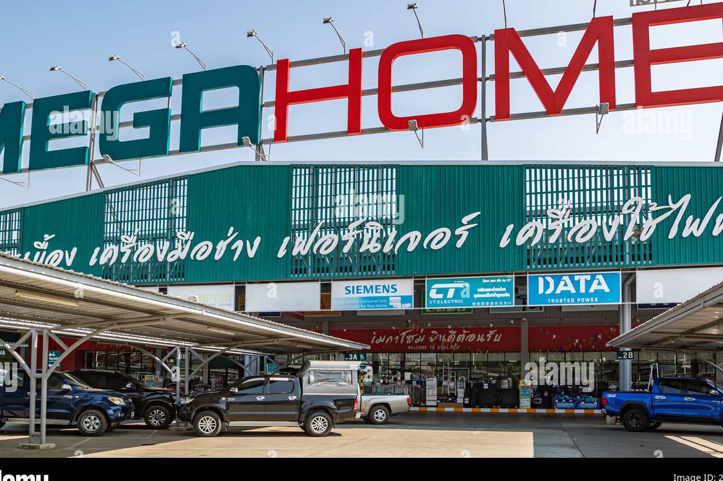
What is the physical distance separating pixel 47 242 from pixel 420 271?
57.9ft

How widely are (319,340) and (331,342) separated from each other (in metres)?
1.82

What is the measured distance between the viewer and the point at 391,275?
30278mm

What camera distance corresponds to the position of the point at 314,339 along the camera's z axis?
79.9 ft

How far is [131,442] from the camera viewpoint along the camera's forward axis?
58.2ft

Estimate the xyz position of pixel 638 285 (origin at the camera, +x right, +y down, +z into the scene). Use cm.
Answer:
(966, 158, 2761)

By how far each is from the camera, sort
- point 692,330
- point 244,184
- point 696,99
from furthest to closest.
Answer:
point 244,184 → point 696,99 → point 692,330

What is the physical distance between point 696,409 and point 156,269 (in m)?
21.9

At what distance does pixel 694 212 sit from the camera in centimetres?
2747

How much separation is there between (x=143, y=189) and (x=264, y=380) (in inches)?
675

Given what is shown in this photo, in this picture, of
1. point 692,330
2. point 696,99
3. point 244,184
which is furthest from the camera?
point 244,184

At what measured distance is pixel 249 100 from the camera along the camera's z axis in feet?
108

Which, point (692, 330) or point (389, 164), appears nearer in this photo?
point (692, 330)

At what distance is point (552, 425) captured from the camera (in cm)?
2406

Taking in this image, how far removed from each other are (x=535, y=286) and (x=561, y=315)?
7990 millimetres

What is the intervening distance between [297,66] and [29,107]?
1360cm

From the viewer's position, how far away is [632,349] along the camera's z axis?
33.2 meters

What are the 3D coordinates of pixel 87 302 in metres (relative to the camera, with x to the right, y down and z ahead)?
(-4.91, 1.11, 14.31)

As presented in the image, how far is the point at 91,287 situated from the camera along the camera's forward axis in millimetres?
12610

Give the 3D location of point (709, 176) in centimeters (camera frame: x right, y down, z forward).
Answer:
(1211, -223, 2754)

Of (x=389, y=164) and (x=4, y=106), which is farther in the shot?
(x=4, y=106)

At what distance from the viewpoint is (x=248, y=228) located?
107 ft
